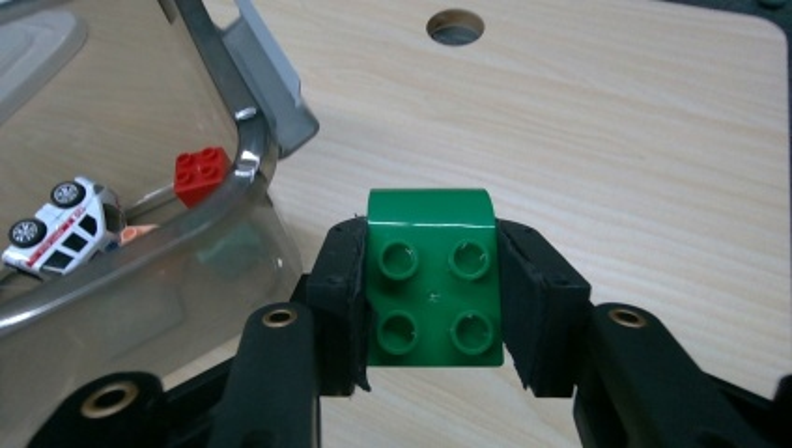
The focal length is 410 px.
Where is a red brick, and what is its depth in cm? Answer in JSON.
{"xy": [200, 174], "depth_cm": 26.0}
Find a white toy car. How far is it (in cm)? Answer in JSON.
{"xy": [58, 224], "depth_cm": 22.8}
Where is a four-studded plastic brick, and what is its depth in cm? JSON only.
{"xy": [430, 275], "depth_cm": 9.5}
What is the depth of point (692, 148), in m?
0.277
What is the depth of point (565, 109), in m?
0.300
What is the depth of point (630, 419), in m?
0.053
